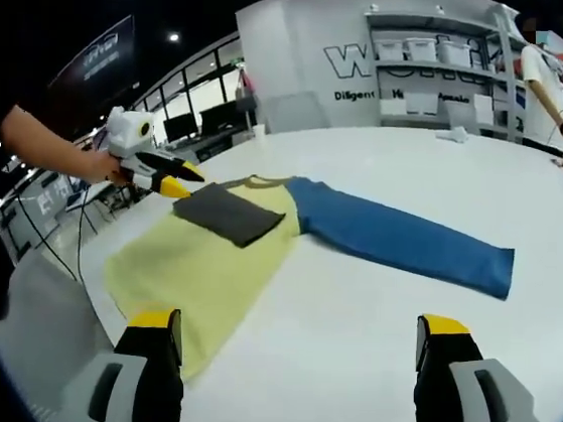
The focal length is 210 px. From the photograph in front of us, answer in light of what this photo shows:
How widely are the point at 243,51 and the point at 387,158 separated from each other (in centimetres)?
283.8

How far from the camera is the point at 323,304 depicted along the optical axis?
190 millimetres

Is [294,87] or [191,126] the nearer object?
[294,87]

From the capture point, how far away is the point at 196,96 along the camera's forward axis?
12.377 feet

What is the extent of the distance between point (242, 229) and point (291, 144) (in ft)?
2.03

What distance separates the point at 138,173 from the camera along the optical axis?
0.854ft

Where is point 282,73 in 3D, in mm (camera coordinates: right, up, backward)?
(-14, 1753, -2298)

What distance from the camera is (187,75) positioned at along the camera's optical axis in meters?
3.55

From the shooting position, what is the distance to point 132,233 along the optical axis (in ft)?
1.45

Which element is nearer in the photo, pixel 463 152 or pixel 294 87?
pixel 463 152

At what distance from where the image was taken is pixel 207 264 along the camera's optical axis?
277 mm

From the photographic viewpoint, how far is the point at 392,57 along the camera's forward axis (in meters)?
1.43

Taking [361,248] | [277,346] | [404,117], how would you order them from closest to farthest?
[277,346]
[361,248]
[404,117]

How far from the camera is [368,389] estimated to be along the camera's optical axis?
0.11 m

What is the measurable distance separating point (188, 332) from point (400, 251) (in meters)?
0.25

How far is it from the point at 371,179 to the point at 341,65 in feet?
8.22

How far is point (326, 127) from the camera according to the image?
1.41 metres

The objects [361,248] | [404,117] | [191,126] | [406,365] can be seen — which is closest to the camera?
[406,365]

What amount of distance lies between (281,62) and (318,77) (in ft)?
1.68

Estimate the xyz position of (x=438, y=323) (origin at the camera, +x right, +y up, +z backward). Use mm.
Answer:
(75, -55, -71)

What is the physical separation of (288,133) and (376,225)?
39.71 inches

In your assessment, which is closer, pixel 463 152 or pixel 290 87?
pixel 463 152

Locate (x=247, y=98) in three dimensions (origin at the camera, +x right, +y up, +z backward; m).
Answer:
(-0.464, 1.475, -2.489)
